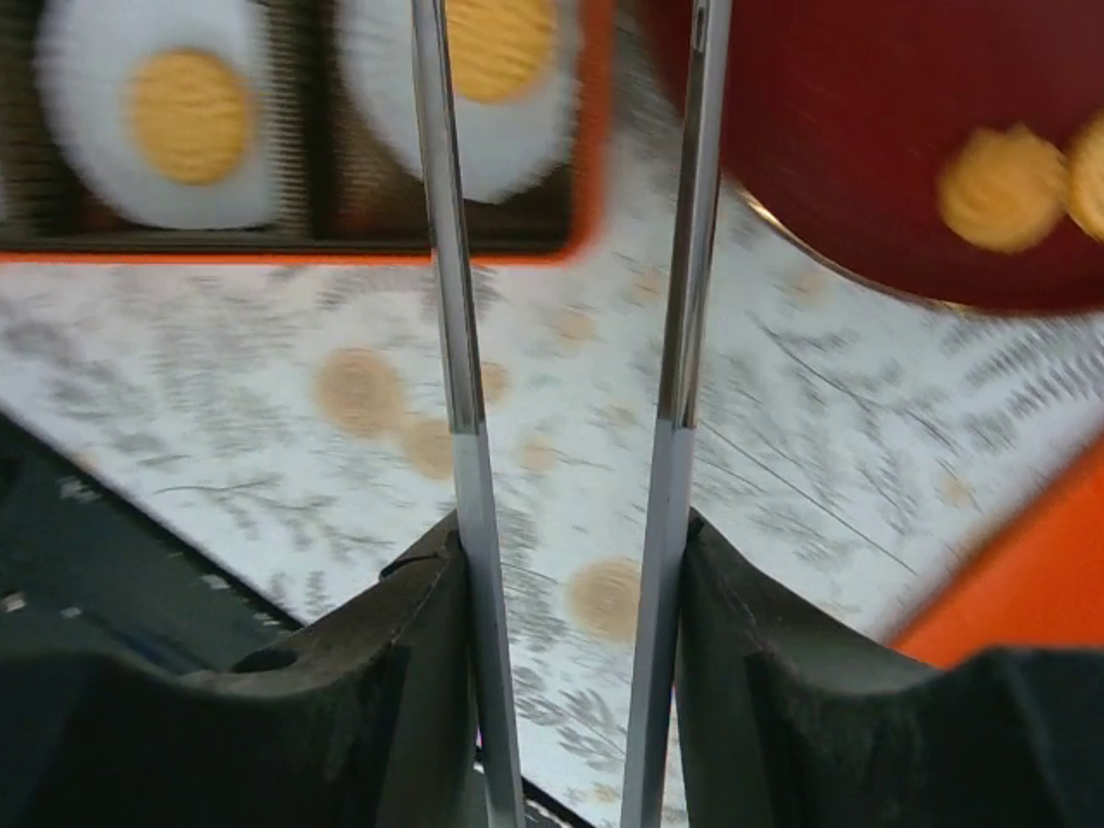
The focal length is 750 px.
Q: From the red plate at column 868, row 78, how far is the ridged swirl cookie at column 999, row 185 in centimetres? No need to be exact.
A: About 6 centimeters.
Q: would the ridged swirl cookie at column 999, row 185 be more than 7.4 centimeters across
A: No.
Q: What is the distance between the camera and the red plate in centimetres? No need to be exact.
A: About 27 centimeters.
